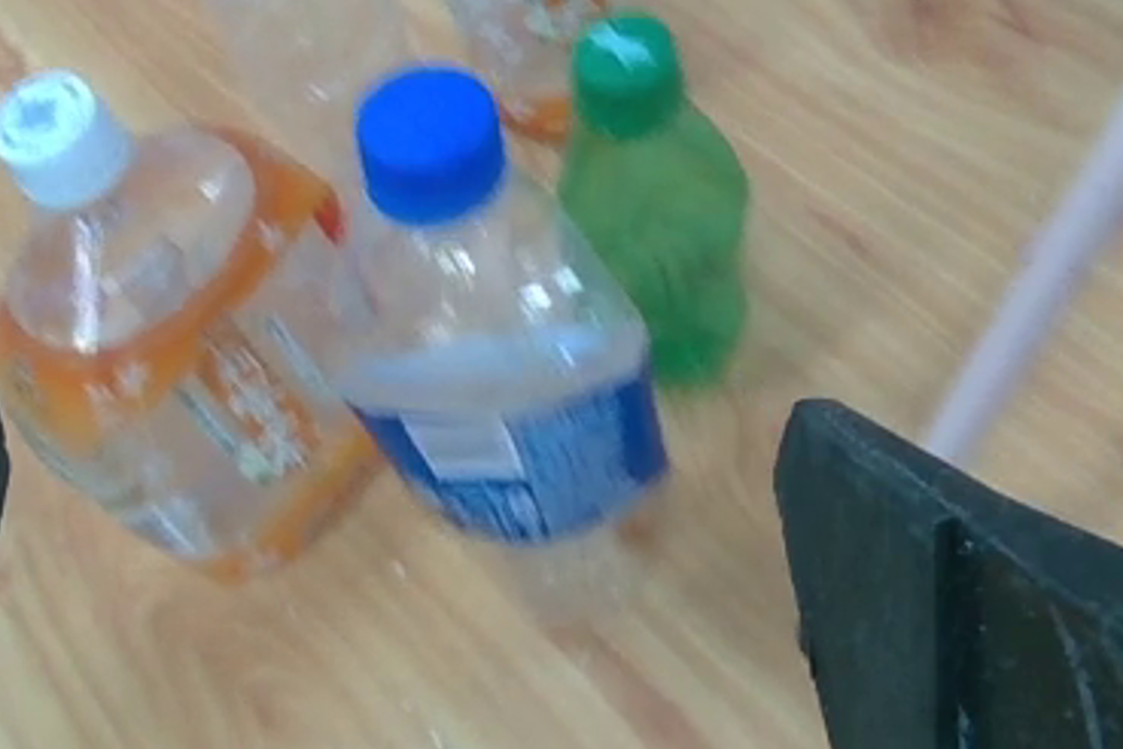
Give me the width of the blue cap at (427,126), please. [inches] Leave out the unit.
1.1
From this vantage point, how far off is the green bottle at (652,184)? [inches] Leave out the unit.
14.8
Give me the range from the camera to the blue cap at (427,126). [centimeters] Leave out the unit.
26.3
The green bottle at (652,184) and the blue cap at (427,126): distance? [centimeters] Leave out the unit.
13.0
